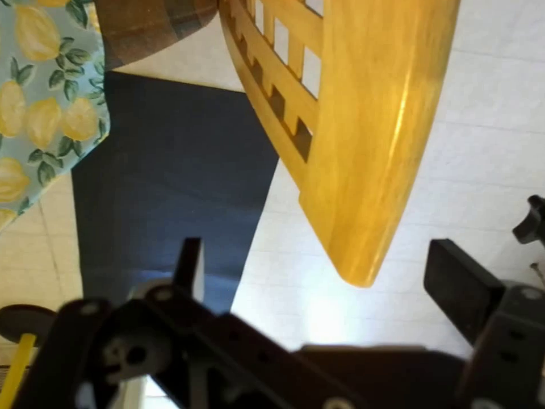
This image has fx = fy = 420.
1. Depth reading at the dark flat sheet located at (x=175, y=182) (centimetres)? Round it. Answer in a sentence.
I'd say 147 centimetres.
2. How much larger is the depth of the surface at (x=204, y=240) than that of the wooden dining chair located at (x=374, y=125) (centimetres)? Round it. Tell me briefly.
By about 142 centimetres.
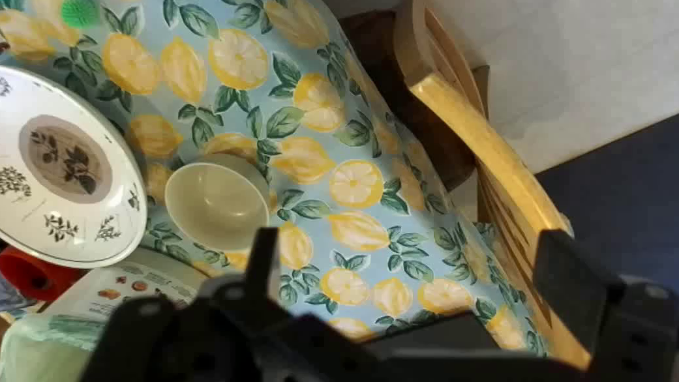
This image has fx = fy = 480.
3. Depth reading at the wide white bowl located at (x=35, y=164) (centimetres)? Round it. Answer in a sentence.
I'd say 74 centimetres.
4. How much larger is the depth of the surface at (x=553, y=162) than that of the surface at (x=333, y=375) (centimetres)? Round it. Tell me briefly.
By about 135 centimetres.
